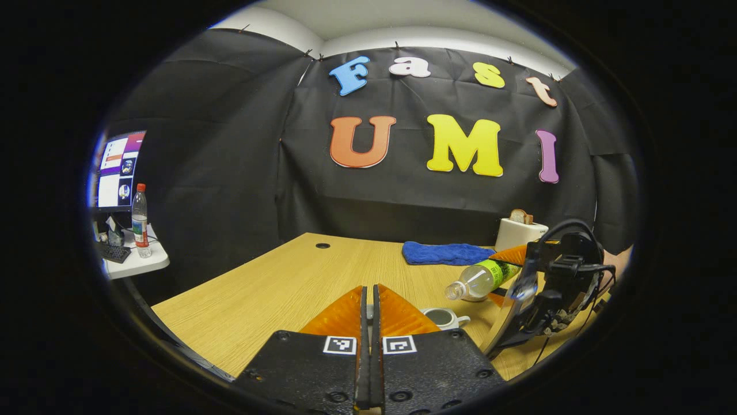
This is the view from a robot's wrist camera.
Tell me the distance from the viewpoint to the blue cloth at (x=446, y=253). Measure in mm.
I'd say 565 millimeters.
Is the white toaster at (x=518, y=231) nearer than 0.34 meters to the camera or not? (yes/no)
no
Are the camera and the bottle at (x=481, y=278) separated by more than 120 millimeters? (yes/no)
yes
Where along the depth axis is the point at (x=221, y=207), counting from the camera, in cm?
The point at (x=221, y=207) sits about 61.4 centimeters away.
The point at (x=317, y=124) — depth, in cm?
Roughly 83.8 centimeters.
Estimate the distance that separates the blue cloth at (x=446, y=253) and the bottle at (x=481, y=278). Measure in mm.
roughly 396 millimeters
